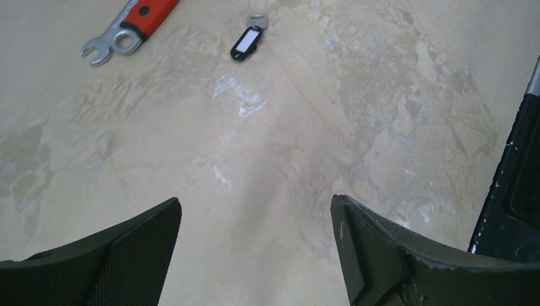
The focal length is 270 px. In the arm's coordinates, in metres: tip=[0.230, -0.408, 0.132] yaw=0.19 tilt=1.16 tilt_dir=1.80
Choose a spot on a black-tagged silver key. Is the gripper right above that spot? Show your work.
Black-tagged silver key: pixel (246, 41)
Going straight down, the gripper lands at: (272, 219)
Error right in the image ≈ -0.028 m
Error up in the image ≈ 0.191 m
Image right, in the arm's axes = (cos(yaw), sin(yaw)) = (cos(0.19), sin(0.19)) = (0.982, 0.189)
Image up, in the arm's axes = (-sin(yaw), cos(yaw)) = (-0.189, 0.982)
Move = error right × image right + error up × image up = -0.028 × (0.982, 0.189) + 0.191 × (-0.189, 0.982) = (-0.064, 0.182) m
Goal = tip + move = (0.230, -0.408) + (-0.064, 0.182) = (0.166, -0.226) m
Distance to move = √((-0.064)² + 0.182²) = 0.193 m
Lined up (within 0.02 m)? 0.193 ≥ 0.02, so no
